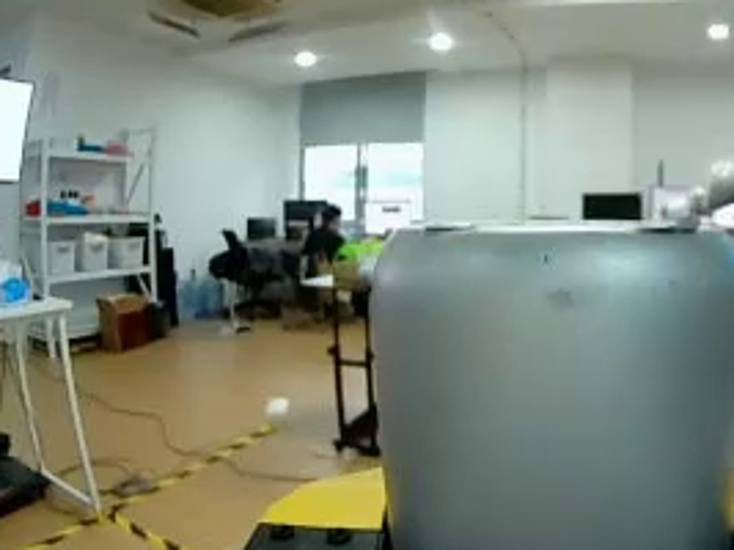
**Question:** is the spot at (611, 67) behind the spot at (182, 276) depth-wise
(yes/no)
**Answer:** no

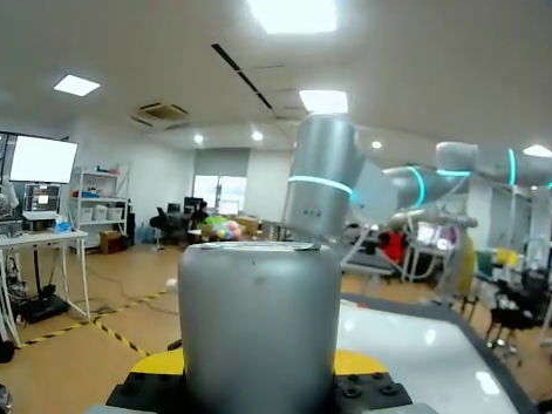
**Question:** is the spot at (115, 237) behind the spot at (295, 82) depth-wise
(yes/no)
**Answer:** yes

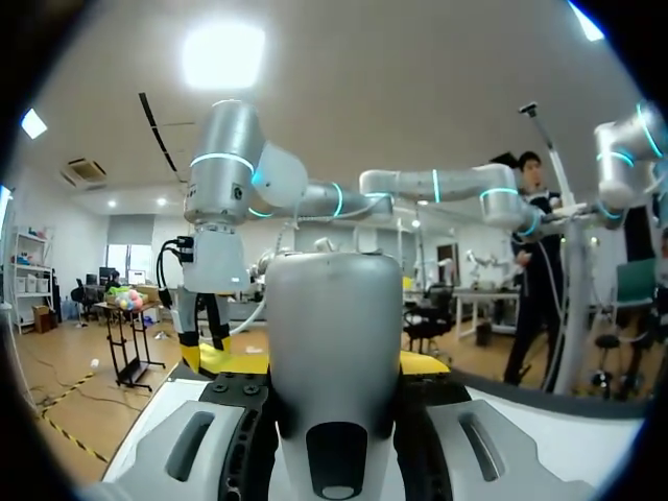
**Question:** is the spot at (327, 172) behind the spot at (357, 295) depth-wise
(yes/no)
**Answer:** yes

